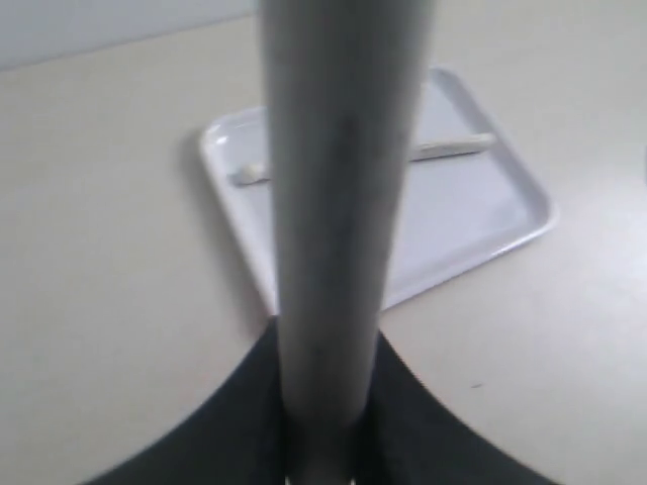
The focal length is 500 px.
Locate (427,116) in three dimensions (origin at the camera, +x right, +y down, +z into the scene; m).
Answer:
(0.100, -0.099, 0.475)

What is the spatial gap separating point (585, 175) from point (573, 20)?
237mm

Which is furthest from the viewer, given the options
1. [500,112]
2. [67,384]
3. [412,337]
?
[500,112]

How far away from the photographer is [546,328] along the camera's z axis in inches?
14.81

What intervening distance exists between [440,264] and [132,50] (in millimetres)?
330

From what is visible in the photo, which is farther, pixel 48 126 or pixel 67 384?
pixel 48 126

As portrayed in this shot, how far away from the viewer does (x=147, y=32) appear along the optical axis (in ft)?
1.49

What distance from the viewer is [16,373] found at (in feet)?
0.98

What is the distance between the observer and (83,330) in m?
0.32

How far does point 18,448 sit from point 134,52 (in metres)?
0.33

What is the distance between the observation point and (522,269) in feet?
1.31

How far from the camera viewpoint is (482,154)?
0.46m

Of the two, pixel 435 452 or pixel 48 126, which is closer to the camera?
pixel 435 452

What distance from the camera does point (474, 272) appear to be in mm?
393

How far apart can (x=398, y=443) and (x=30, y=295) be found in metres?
0.32

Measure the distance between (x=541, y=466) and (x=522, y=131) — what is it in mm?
295

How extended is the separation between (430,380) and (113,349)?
0.21m

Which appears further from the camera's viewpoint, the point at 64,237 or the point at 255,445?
the point at 64,237

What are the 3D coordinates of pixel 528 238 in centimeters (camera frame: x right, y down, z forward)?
(17.1, 1.5, 41.6)

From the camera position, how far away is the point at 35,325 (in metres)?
0.32

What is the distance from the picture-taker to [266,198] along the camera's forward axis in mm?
397

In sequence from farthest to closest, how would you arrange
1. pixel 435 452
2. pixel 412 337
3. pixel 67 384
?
pixel 412 337, pixel 67 384, pixel 435 452

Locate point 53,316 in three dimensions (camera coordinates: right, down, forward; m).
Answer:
(-0.171, 0.061, 0.320)
